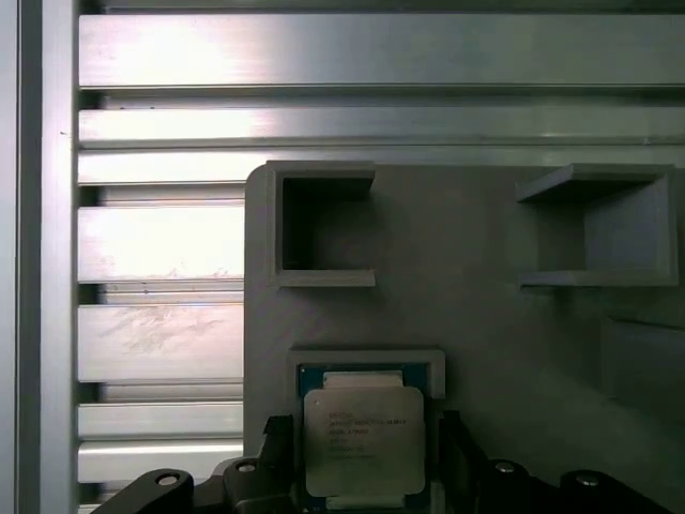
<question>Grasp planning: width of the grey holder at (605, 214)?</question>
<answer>About 4.6 cm.</answer>
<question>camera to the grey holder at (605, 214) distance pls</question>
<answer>The camera is 15.5 cm from the grey holder at (605, 214).</answer>
